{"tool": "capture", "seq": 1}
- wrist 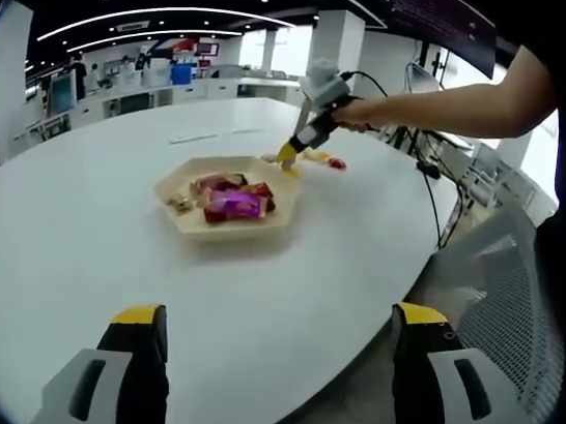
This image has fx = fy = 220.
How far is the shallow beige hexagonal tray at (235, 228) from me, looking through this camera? Roughly 23.9 cm
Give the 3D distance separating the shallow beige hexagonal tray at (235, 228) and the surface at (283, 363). Roughly 14.8 cm
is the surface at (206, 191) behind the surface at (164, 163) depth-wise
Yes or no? No
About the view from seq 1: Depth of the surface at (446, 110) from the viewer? Roughly 23.0 cm
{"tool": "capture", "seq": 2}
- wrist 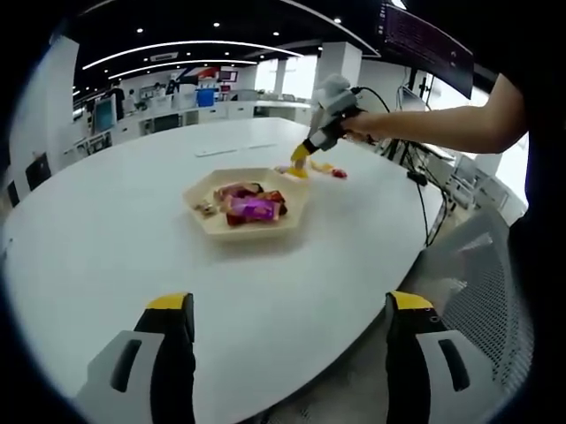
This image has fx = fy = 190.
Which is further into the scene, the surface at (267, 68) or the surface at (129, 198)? The surface at (267, 68)
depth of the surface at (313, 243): Roughly 26.7 cm
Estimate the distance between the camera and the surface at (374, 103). Roughly 362.3 cm
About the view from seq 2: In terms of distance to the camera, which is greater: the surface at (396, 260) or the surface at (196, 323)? The surface at (396, 260)
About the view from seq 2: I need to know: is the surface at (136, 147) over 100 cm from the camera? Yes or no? No
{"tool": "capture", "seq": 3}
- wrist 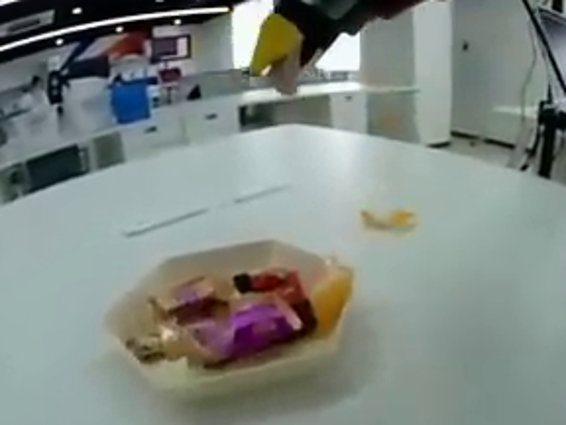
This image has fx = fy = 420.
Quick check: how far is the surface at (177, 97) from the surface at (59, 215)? Roughly 367.2 cm
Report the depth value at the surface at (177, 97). Roughly 414.2 cm
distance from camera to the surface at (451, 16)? Roughly 394.4 cm
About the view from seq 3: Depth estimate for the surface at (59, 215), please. Roughly 73.7 cm
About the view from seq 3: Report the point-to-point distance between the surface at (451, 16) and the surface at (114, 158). Roughly 366.6 cm
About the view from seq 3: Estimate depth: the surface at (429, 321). Roughly 31.9 cm
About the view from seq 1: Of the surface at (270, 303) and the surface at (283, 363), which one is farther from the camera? The surface at (270, 303)
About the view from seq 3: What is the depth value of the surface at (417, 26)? Roughly 373.0 cm
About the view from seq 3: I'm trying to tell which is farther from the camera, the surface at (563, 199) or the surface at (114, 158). The surface at (114, 158)
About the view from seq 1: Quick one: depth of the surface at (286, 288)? Roughly 21.3 cm
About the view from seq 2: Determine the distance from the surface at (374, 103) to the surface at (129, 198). Roughly 491.0 cm
